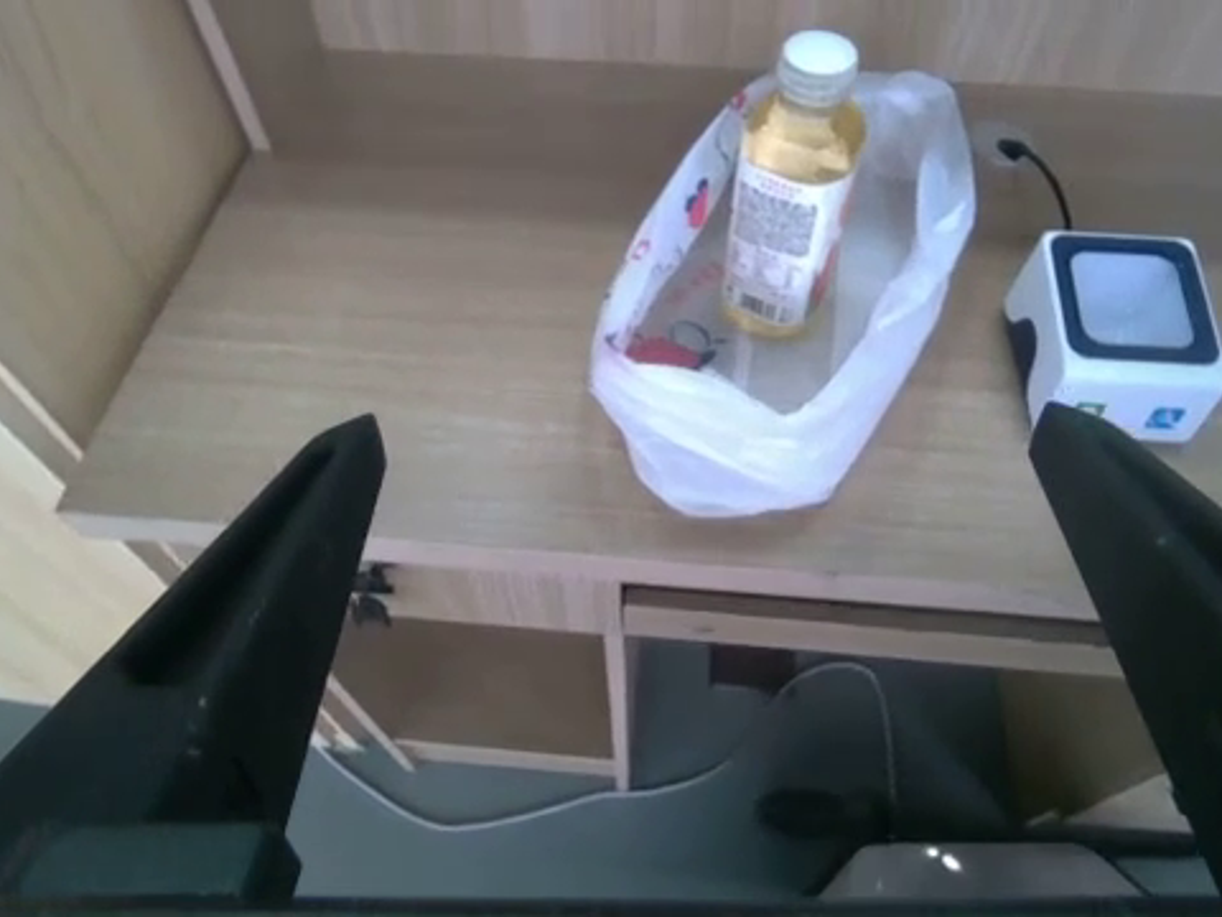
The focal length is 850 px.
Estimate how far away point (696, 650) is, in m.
1.14
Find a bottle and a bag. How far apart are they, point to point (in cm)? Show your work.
Bottle: pixel (805, 128), depth ≈ 42.0 cm
Bag: pixel (742, 447), depth ≈ 40.8 cm
Difference across the image ≈ 16.2 cm
Depth difference = 42.0 − 40.8 = 1.2 cm
Straight-line distance = √(difference across the image² + depth difference²) = √(16.2² + 1.2²) = 16.2 cm
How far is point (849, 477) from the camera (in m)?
0.47
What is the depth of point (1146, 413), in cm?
46.6
